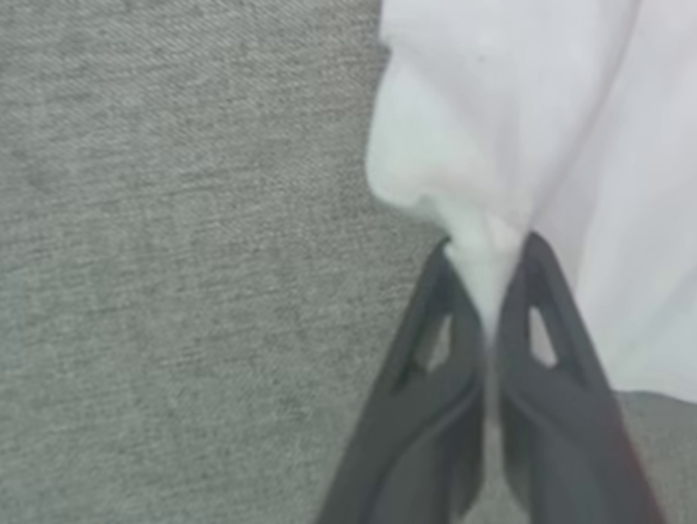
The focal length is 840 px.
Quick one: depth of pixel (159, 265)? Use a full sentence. From the lens, pixel (159, 265) is about 6.2 inches away.
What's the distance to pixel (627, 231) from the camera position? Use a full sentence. Pixel (627, 231) is at a depth of 5.9 inches.
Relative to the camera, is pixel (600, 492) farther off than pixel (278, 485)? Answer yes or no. No.
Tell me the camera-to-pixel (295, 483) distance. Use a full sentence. From where the picture was taken, pixel (295, 483) is about 6.3 inches away.
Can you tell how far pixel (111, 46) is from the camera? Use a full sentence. Relative to the camera, pixel (111, 46) sits at a depth of 6.2 inches.
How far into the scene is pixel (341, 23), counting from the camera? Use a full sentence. Along the camera's viewing axis, pixel (341, 23) is 6.2 inches out.
